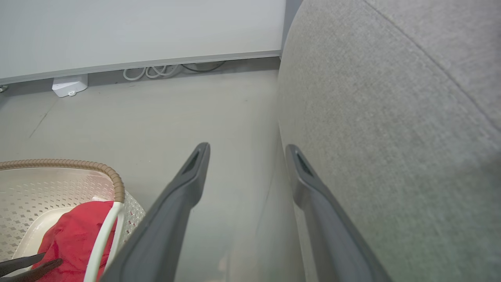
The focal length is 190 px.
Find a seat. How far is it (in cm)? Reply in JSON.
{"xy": [391, 137], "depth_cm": 10.0}
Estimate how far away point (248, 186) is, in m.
0.40
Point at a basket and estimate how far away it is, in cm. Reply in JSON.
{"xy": [114, 176], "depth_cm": 25.3}
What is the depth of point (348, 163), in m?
0.13
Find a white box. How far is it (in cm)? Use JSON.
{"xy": [70, 85], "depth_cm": 56.7}
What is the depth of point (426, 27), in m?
0.10
